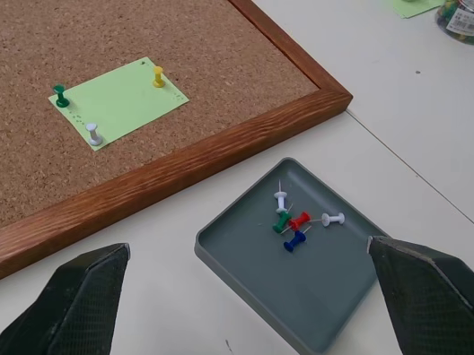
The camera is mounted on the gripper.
If the camera panned right, would the flat grey squarish tray at (329, 300)'s distance from the centre of the view grow?
No

Seen through the front of a slide of this image, which side holds the light-green rectangular paper note, left or right?
Left

Swinging the camera left or right: which one points it more away from the flat grey squarish tray at (329, 300)?
Left

